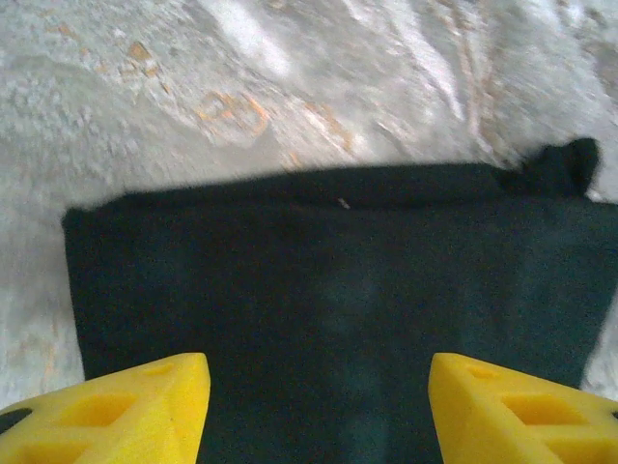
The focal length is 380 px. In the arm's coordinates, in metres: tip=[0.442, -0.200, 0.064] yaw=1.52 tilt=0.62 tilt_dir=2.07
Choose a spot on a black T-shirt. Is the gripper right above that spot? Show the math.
Black T-shirt: pixel (338, 261)
Going straight down, the gripper lands at: (258, 324)
Gap right in the picture ≈ 0.030 m
Gap up in the picture ≈ 0.019 m
Picture right, in the arm's axes = (cos(yaw), sin(yaw)) = (cos(1.52), sin(1.52)) = (0.051, 0.999)
Picture up, in the arm's axes = (-sin(yaw), cos(yaw)) = (-0.999, 0.051)
Move = gap right × picture right + gap up × picture up = 0.030 × (0.051, 0.999) + 0.019 × (-0.999, 0.051) = (-0.017, 0.031) m
Target = tip + move = (0.442, -0.200) + (-0.017, 0.031) = (0.425, -0.169) m
Length of the move = √((-0.017)² + 0.031²) = 0.035 m
Lined up (within 0.02 m)? 0.035 ≥ 0.02, so no
